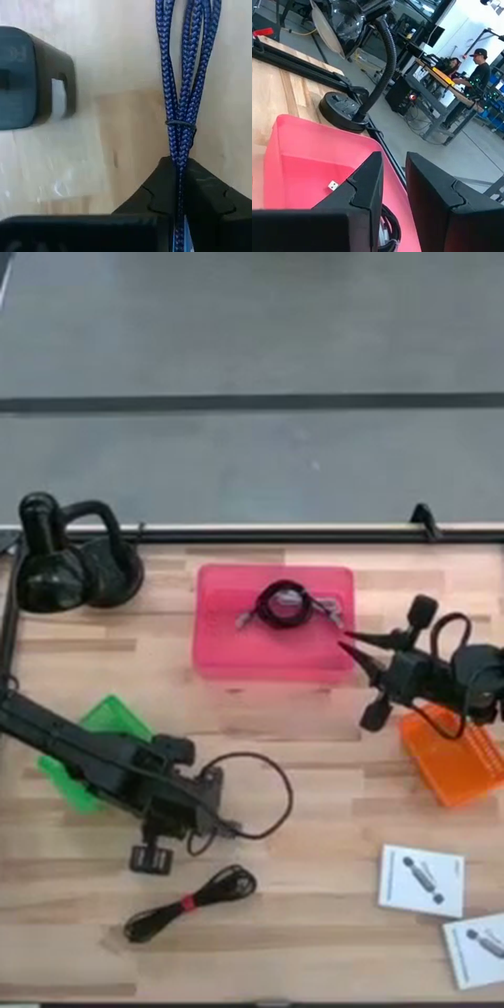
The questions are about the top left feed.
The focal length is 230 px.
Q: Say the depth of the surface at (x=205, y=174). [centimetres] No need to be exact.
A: I'd say 8 centimetres.
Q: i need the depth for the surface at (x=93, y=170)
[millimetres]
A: It's roughly 117 millimetres from the lens.
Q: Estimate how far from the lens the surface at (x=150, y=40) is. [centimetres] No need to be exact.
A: Roughly 11 centimetres from the viewpoint.
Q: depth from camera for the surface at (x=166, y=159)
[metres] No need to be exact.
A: About 0.10 metres from the camera.
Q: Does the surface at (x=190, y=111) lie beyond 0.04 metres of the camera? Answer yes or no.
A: Yes
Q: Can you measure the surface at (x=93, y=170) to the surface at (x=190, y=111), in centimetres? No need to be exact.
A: They're about 6 centimetres apart.
